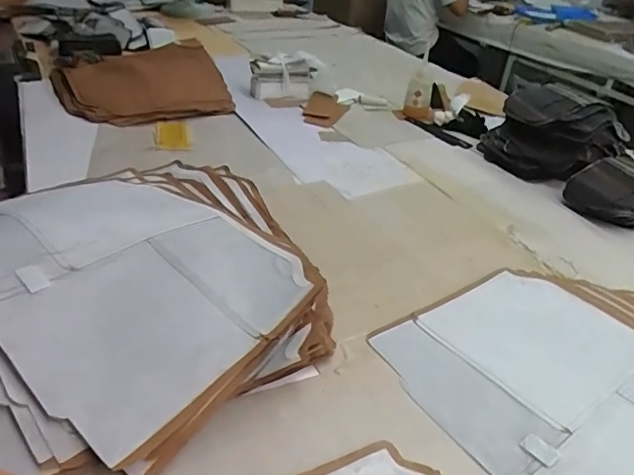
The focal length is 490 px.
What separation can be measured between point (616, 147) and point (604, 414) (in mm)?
749

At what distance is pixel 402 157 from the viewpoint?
1.06 metres

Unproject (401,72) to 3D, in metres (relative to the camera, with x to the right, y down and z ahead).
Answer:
(0.253, -0.497, 1.469)

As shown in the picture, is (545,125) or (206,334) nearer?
(206,334)

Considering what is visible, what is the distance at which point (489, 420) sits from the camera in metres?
0.51

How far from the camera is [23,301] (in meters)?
0.48

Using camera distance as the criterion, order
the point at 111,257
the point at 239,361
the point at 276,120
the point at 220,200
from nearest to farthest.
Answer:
the point at 239,361, the point at 111,257, the point at 220,200, the point at 276,120

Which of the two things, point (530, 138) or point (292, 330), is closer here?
point (292, 330)

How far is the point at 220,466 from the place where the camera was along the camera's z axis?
441 mm

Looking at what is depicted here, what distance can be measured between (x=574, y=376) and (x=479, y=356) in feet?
0.34

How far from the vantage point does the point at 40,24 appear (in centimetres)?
190.2

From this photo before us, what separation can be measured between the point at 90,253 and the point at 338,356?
0.995 ft

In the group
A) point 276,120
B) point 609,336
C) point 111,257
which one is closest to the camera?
point 111,257

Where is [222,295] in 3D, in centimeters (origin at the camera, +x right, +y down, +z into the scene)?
(-10.7, 6.6, 55.2)

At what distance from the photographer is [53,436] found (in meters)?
0.42

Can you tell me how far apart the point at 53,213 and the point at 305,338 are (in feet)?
1.16

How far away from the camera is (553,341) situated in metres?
0.60

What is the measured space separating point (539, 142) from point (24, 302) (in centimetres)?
98.1

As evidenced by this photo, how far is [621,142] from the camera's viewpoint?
1057mm

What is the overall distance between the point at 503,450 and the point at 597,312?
29.2 cm

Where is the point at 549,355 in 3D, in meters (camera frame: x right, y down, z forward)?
(0.276, 0.140, 0.579)

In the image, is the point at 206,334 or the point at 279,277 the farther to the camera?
the point at 279,277

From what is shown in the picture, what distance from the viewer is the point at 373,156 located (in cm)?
104.8
